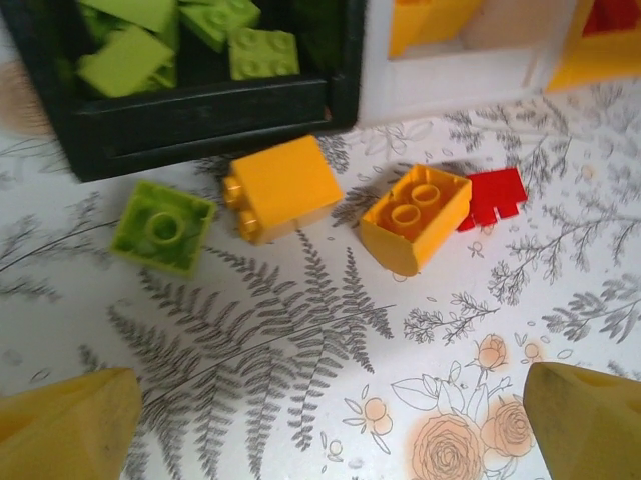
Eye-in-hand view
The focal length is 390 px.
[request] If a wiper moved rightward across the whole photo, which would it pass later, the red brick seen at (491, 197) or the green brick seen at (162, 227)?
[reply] the red brick
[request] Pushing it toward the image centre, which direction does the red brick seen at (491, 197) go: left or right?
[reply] left
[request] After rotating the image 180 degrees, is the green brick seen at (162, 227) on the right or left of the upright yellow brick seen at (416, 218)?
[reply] right
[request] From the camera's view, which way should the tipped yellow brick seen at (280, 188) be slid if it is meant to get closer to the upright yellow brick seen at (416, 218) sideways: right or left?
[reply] right
